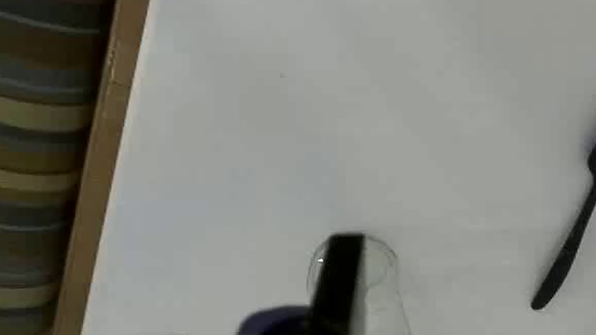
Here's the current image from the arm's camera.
<question>Tell me the distance from the camera to the spot at (288, 184).
A: 67.2 cm
B: 171.5 cm
C: 107.4 cm
D: 274.0 cm</question>
<answer>A</answer>
<question>Report the depth value at the spot at (288, 282).
A: 310.0 cm
B: 191.1 cm
C: 72.6 cm
D: 117.8 cm</question>
<answer>C</answer>
<question>What's the distance from my viewpoint to the spot at (525, 176)?
A: 35.4 cm
B: 66.4 cm</question>
<answer>B</answer>
<question>How far off is the spot at (562, 67) from the spot at (128, 5)?
A: 34.9 cm
B: 50.2 cm</question>
<answer>A</answer>
<question>Guess how far the spot at (25, 6) is from the lens.
A: 64.4 cm
B: 97.1 cm
C: 220.7 cm
D: 146.4 cm</question>
<answer>A</answer>
<question>Depth reading at the spot at (112, 82)?
A: 41.9 cm
B: 65.0 cm
C: 100.8 cm</question>
<answer>B</answer>
